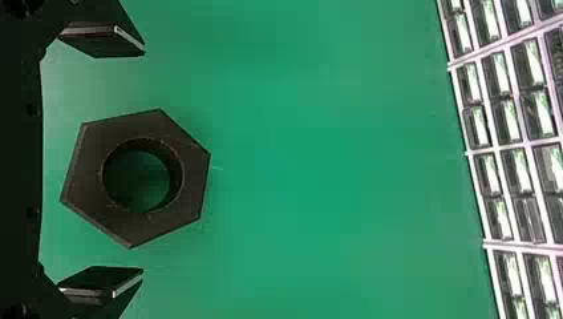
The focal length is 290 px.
Q: Quick one: the nut at (191, 180) or the spot at pixel (388, 140), which is farther out from the camera? Answer in a sentence.
A: Ranking the spot at pixel (388, 140) and the nut at (191, 180) by depth, the farther comes out as the spot at pixel (388, 140).
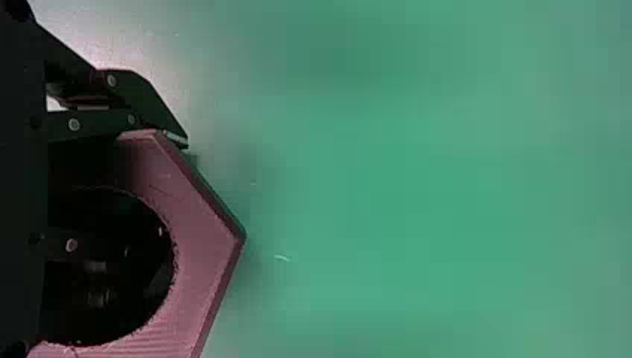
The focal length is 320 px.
Q: Quick one: the spot at pixel (602, 130) or the spot at pixel (458, 140), which is farther out from the camera? Answer in a sentence.
A: Ranking the spot at pixel (458, 140) and the spot at pixel (602, 130) by depth, the farther comes out as the spot at pixel (602, 130).
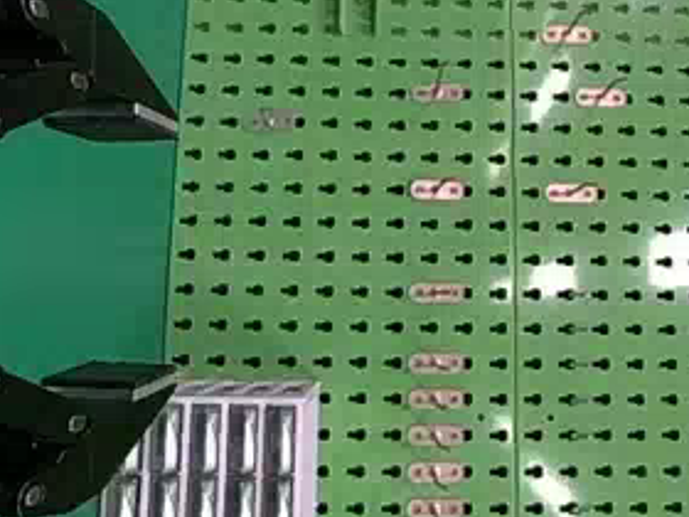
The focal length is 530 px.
Q: Quick one: the spot at pixel (515, 156) or the spot at pixel (254, 395), which is farther out from the camera? Answer in a sentence.
A: Ranking the spot at pixel (254, 395) and the spot at pixel (515, 156) by depth, the farther comes out as the spot at pixel (515, 156).
